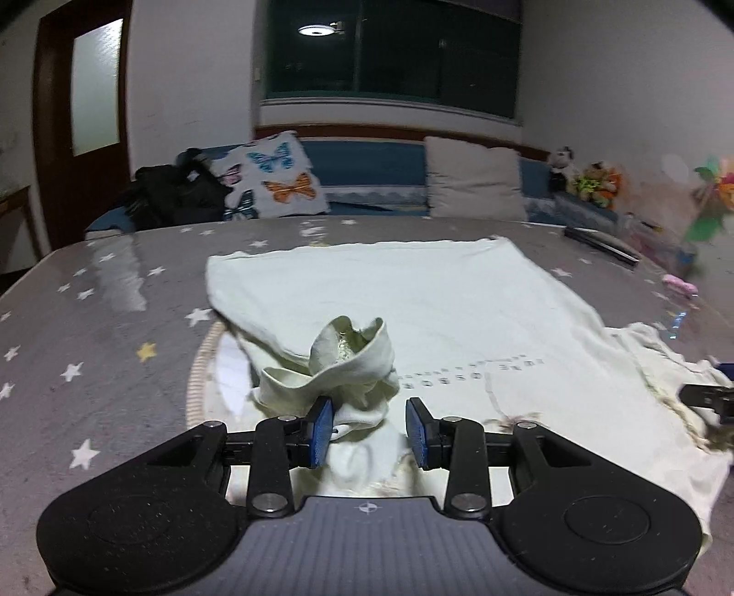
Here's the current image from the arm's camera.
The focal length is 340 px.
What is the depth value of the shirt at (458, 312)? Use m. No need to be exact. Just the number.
0.3
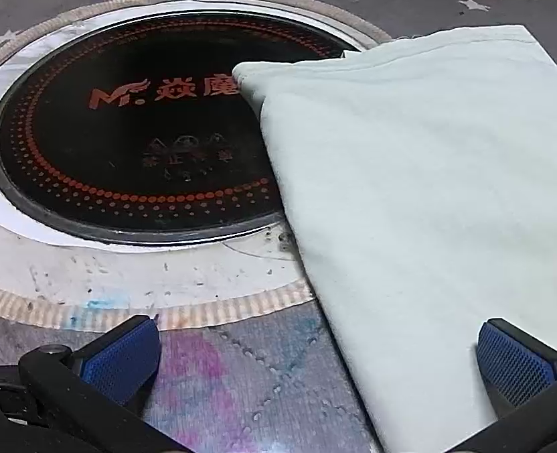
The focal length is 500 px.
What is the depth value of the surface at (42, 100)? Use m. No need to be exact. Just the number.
0.3
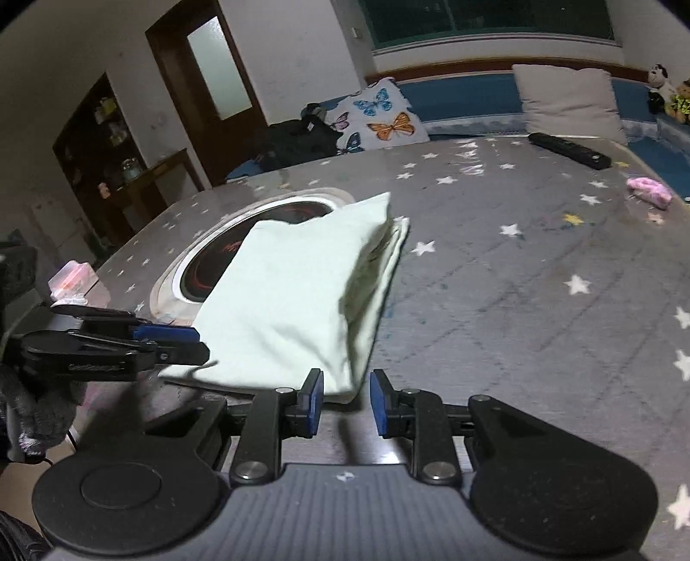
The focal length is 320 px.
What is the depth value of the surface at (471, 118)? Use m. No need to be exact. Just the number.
1.5
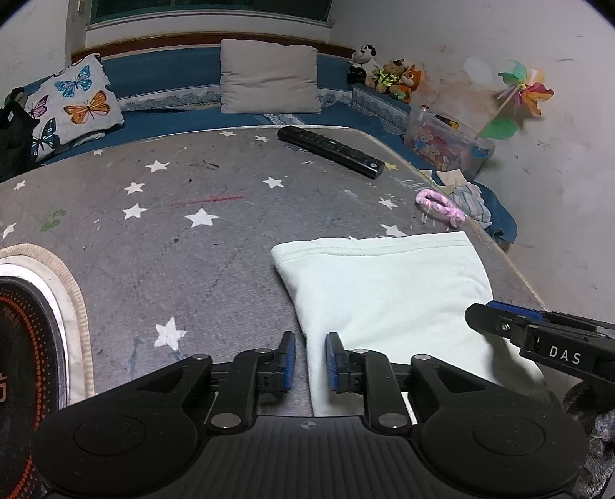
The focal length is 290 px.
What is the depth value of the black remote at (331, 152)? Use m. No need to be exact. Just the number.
0.4
